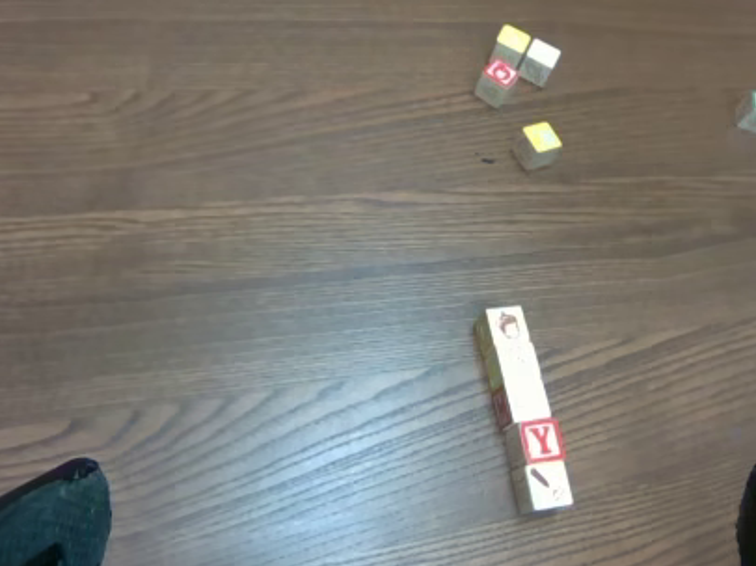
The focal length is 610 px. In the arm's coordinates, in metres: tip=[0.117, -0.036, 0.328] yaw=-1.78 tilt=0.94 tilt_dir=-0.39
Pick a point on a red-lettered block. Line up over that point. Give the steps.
Red-lettered block: at (535, 445)
Going straight down, the gripper lands at: (286, 561)
Offset right in the image: about 0.166 m
Offset up in the image: about 0.076 m
Image right, in the arm's axes = (cos(yaw), sin(yaw)) = (cos(-1.78), sin(-1.78)) = (-0.208, -0.978)
Image up, in the arm's axes = (-sin(yaw), cos(yaw)) = (0.978, -0.208)
Move = offset right * image right + offset up * image up = 0.166 * (-0.208, -0.978) + 0.076 * (0.978, -0.208) = (0.040, -0.178) m
New position = tip + move = (0.117, -0.036) + (0.040, -0.178) = (0.157, -0.214) m
Length of the move = sqrt(0.040^2 + (-0.178)^2) = 0.182 m
Lined up before the move (within 0.02 m)? 0.182 >= 0.02, so no
